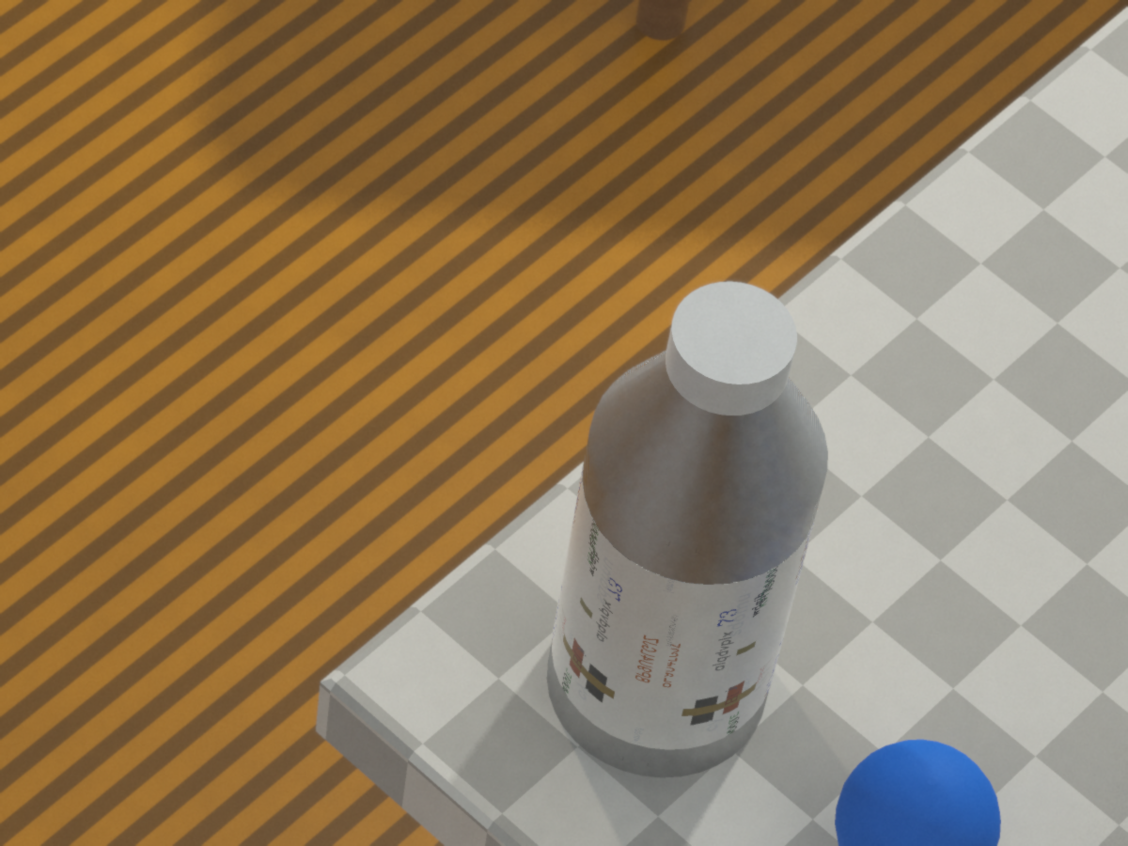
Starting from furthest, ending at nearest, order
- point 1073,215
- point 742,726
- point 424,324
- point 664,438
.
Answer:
point 424,324 > point 1073,215 > point 742,726 > point 664,438

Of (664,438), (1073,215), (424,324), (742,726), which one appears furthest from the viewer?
(424,324)

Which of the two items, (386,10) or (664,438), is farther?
(386,10)

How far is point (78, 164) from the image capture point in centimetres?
223.4

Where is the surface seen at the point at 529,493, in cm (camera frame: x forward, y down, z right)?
(214.2, 3.6, -1.8)

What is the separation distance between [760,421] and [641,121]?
1305 mm

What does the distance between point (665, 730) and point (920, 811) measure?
0.071 m

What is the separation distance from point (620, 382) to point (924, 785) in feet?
0.433

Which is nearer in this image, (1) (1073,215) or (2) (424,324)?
(1) (1073,215)

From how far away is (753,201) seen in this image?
7.429 feet

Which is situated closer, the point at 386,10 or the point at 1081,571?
the point at 1081,571

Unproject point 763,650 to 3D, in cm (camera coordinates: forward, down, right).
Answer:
(106.3, 5.8, 5.1)

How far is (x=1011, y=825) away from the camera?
1.101 meters

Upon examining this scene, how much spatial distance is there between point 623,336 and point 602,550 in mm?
1176

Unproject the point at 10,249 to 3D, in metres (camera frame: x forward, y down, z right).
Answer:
(2.198, -0.092, -0.293)

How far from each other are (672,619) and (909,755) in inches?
3.02

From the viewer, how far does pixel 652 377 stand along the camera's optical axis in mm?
1005

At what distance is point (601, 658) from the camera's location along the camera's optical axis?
3.490 ft

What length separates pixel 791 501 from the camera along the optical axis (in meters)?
1.010

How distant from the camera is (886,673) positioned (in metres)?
1.124

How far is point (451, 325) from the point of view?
2.197 meters

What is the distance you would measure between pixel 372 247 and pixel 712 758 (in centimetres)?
114.8

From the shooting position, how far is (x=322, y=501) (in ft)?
6.977
